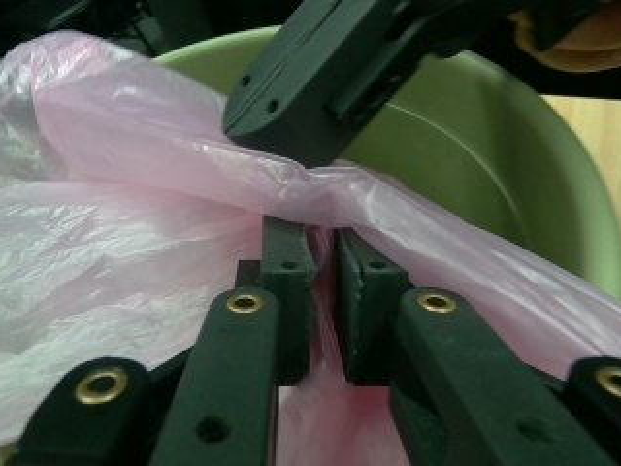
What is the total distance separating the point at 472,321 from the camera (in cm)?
7.0

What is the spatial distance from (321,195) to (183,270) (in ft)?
0.197

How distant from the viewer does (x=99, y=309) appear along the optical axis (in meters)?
0.132

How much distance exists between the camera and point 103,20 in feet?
5.026

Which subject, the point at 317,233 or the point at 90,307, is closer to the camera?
the point at 317,233

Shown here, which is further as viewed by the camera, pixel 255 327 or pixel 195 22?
pixel 195 22

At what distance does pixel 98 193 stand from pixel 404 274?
0.353 feet

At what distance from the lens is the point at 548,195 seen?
0.132 metres

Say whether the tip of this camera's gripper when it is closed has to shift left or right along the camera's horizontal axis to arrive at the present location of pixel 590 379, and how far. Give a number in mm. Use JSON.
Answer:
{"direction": "right", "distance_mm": 37}

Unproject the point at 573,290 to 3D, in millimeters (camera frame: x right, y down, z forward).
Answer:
(54, 12, 89)

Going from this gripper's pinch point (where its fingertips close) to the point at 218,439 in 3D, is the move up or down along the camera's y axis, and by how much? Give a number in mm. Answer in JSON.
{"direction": "down", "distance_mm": 17}

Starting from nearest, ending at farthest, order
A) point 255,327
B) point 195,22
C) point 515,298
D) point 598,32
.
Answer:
point 255,327, point 515,298, point 598,32, point 195,22

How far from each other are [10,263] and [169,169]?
0.070 m

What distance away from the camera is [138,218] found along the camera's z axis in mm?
133

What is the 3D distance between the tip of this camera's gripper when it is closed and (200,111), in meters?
0.054

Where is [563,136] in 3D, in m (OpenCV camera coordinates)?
(0.074, -0.028, 0.128)

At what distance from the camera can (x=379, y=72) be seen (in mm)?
91

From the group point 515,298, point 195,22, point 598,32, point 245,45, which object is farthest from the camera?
point 195,22

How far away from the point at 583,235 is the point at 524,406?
0.261 ft

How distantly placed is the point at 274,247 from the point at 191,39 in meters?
1.524

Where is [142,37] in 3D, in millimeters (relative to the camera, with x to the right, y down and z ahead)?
(-746, -865, 1810)

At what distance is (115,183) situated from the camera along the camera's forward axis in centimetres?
13.4

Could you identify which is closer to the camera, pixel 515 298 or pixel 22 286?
pixel 515 298

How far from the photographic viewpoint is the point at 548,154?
0.432 feet

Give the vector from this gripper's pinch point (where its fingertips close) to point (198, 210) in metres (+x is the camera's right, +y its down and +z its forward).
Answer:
(-0.036, -0.014, 0.015)

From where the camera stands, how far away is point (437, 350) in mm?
63

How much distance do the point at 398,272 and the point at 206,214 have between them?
0.229ft
